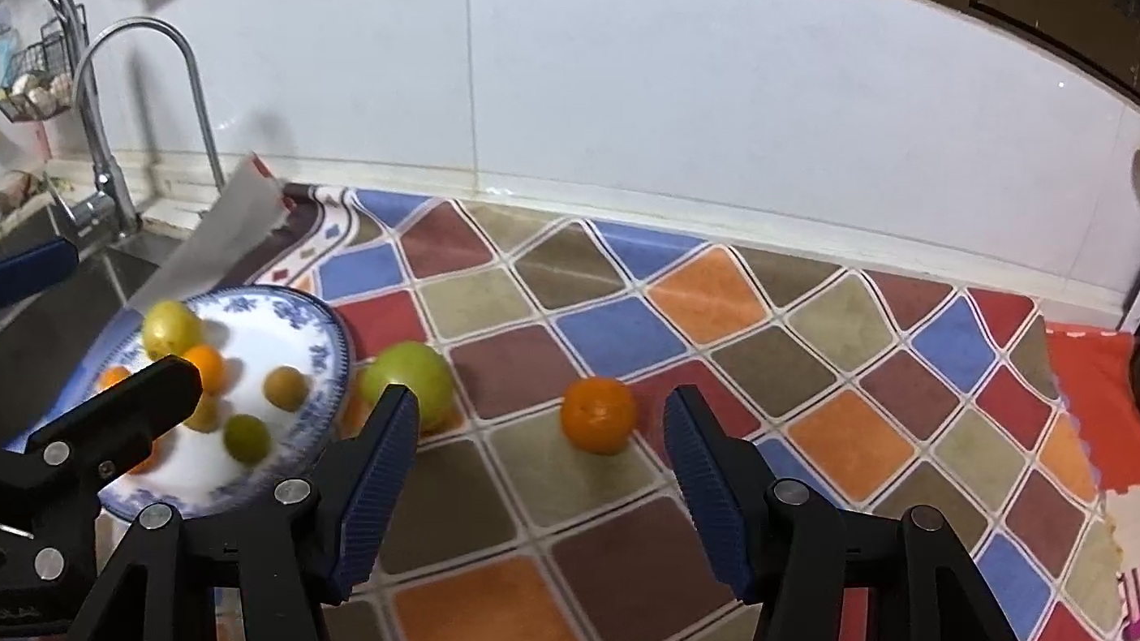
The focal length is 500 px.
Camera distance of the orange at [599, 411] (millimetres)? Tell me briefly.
Depth: 237 millimeters.
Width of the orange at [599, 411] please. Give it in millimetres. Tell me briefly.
Close to 38 millimeters.
